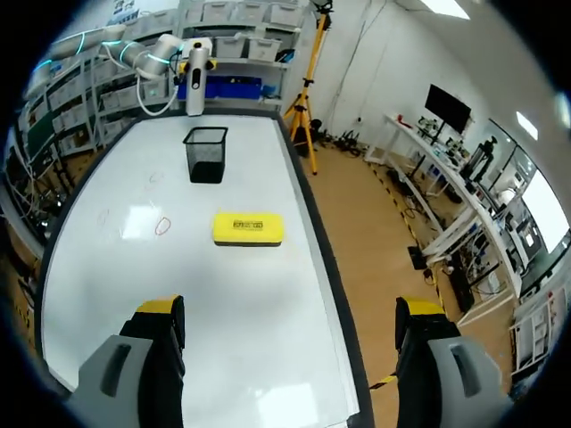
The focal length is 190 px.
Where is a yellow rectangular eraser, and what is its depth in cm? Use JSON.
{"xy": [241, 229], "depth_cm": 27.6}
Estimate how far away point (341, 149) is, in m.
2.427
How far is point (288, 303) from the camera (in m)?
0.245
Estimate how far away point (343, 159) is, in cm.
223.8
